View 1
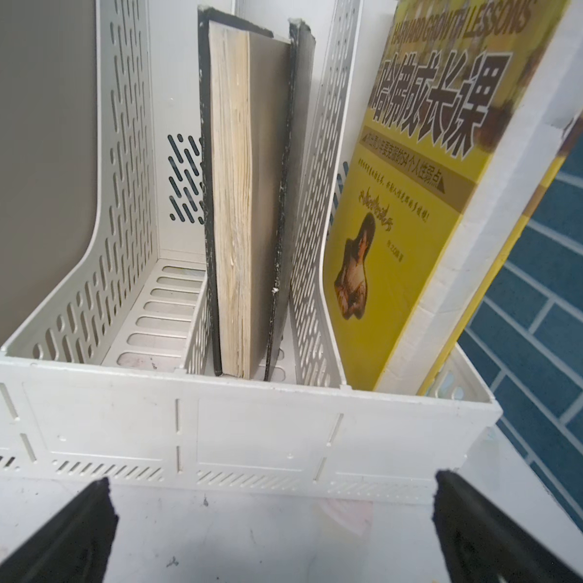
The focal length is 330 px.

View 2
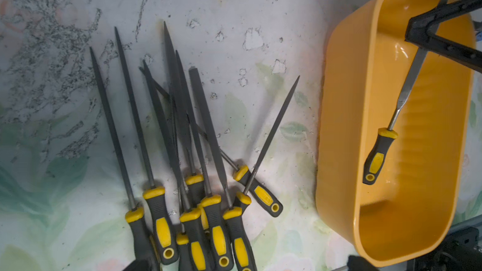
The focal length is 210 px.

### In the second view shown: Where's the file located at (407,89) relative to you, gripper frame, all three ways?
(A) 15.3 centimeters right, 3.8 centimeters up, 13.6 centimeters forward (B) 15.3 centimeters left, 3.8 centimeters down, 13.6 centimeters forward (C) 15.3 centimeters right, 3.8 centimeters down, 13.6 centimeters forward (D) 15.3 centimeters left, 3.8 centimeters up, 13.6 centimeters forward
(A) 15.3 centimeters right, 3.8 centimeters up, 13.6 centimeters forward

